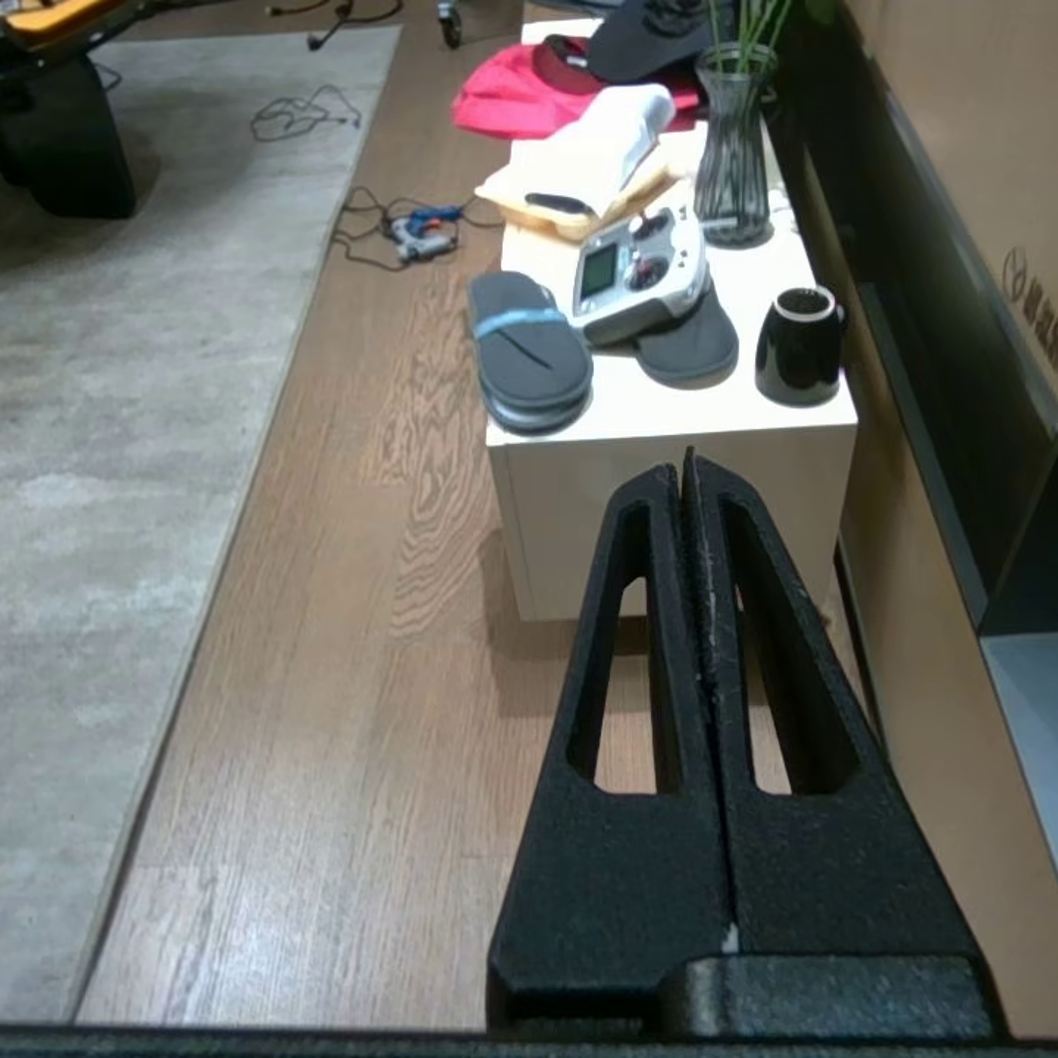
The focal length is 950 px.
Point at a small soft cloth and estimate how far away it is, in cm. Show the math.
Pixel: (534, 357)
Opposite edges: (476, 359), (580, 342)
Span in pixels = √((580 − 476)² + (359 − 342)²) = 105 px
Physical span ≈ 11.3 cm
Depth = focal length × physical span / span in pixels = 950 × 11.3 / 105 = 102.2 cm
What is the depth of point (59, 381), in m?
1.753
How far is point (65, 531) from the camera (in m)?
1.484
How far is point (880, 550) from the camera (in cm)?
111.2
